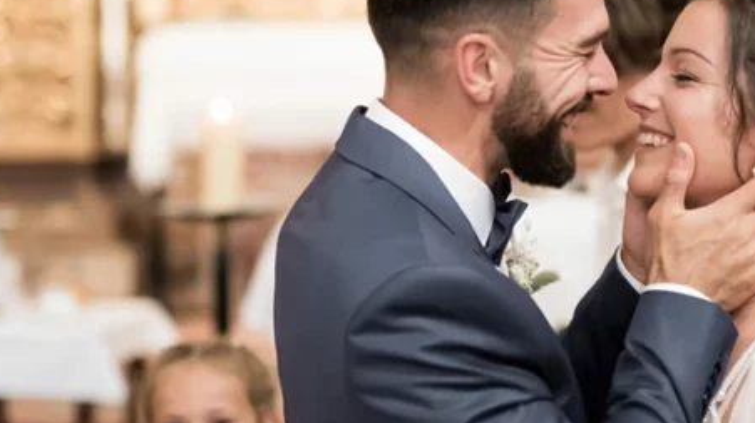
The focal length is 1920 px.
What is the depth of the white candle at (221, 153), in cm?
564.8
